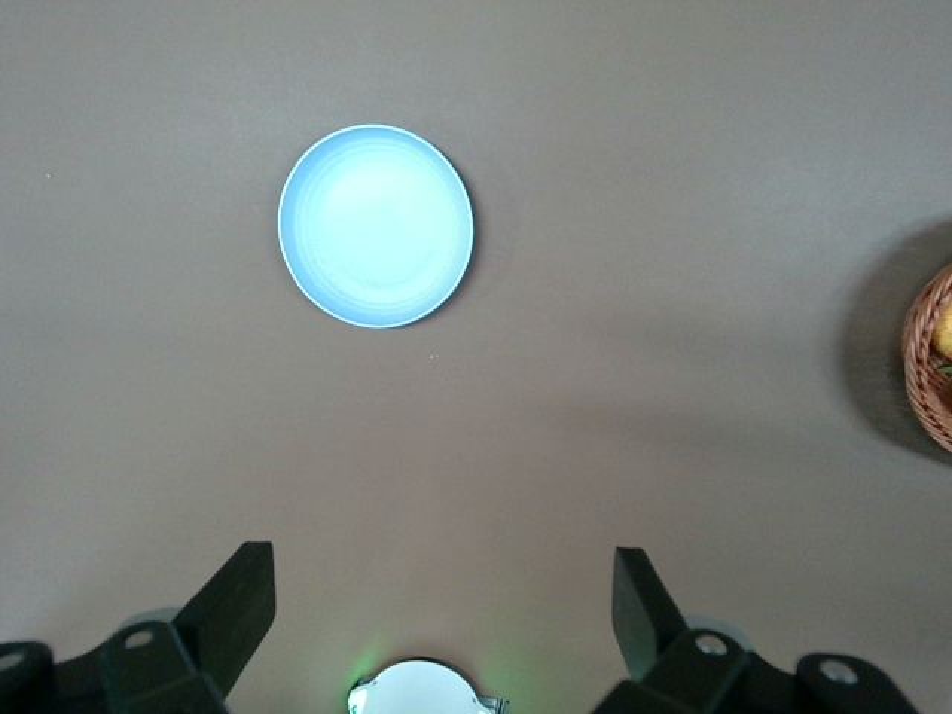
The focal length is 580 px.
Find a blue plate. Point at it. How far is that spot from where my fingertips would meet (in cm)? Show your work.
Where the fingertips would meet: at (444, 581), depth ≈ 16.4 cm
Blue plate: at (375, 214), depth ≈ 59.5 cm
Ahead = object depth − fingertip depth = 59.5 − 16.4 = 43.1 cm
Right of the fingertips ≈ -9.8 cm
Down from the fingertips ≈ -21.5 cm
Distance = √(ahead² + right² + down²) = √(43.1² + (-9.8)² + (-21.5)²) = 49.2 cm
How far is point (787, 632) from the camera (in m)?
0.671
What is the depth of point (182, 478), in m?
0.689
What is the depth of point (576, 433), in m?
0.638
